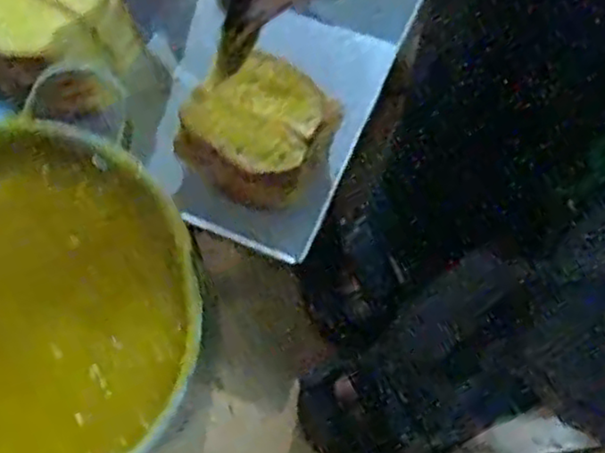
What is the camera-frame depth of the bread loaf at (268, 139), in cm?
68.8
